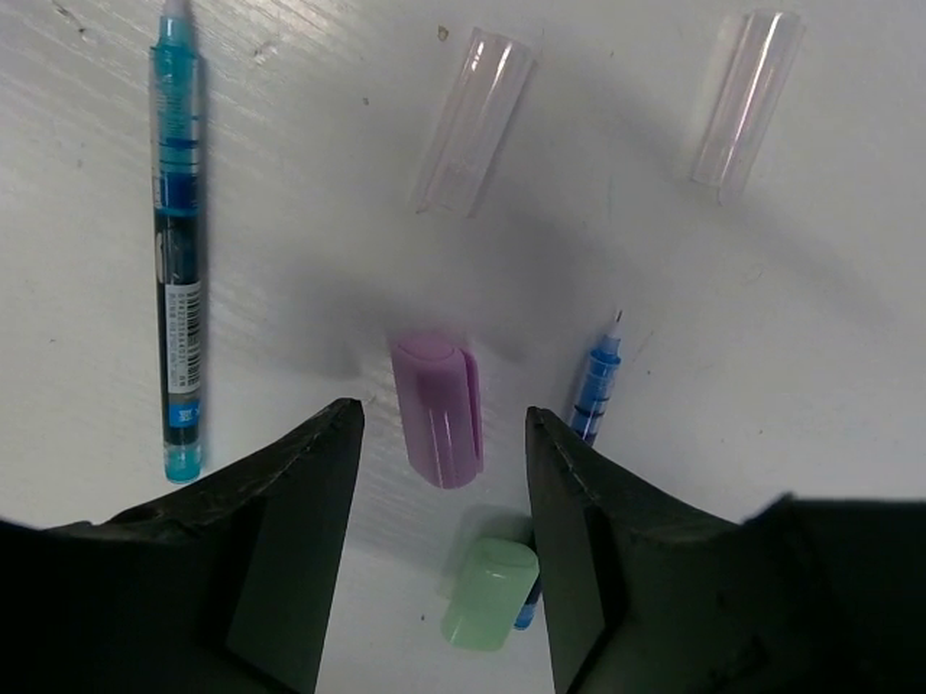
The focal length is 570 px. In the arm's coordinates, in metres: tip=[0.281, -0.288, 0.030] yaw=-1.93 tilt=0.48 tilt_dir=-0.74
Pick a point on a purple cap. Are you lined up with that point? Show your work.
Purple cap: at (436, 372)
Where the gripper would land: (439, 413)
Offset right in the image: about -0.001 m
Offset up in the image: about 0.011 m
Image right, in the arm's axes = (cos(yaw), sin(yaw)) = (cos(-1.93), sin(-1.93)) = (-0.352, -0.936)
Image up, in the arm's axes = (-sin(yaw), cos(yaw)) = (0.936, -0.352)
Move = offset right * image right + offset up * image up = -0.001 * (-0.352, -0.936) + 0.011 * (0.936, -0.352) = (0.011, -0.003) m
Goal = tip + move = (0.281, -0.288) + (0.011, -0.003) = (0.292, -0.291) m
Distance to move = sqrt(0.011^2 + (-0.003)^2) = 0.011 m
Lined up (within 0.02 m)? 0.011 < 0.02, so yes
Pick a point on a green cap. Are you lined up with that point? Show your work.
Green cap: at (499, 571)
Where the gripper would land: (439, 413)
Offset right in the image: about 0.019 m
Offset up in the image: about -0.063 m
Image right, in the arm's axes = (cos(yaw), sin(yaw)) = (cos(-1.93), sin(-1.93)) = (-0.352, -0.936)
Image up, in the arm's axes = (-sin(yaw), cos(yaw)) = (0.936, -0.352)
Move = offset right * image right + offset up * image up = 0.019 * (-0.352, -0.936) + (-0.063) * (0.936, -0.352) = (-0.066, 0.004) m
Goal = tip + move = (0.281, -0.288) + (-0.066, 0.004) = (0.215, -0.284) m
Distance to move = sqrt((-0.066)^2 + 0.004^2) = 0.066 m
Lined up (within 0.02 m)? 0.066 >= 0.02, so no
